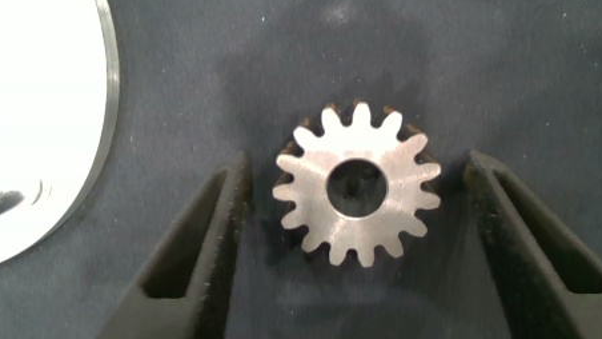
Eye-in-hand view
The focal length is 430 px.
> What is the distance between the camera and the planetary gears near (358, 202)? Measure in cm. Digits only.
12.7
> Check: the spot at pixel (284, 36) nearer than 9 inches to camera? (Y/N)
Y
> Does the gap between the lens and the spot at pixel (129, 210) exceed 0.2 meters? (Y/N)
N
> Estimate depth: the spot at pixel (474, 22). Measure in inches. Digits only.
4.8
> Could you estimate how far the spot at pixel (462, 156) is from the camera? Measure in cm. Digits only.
12.8
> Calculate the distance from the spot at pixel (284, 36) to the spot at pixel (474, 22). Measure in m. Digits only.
0.054
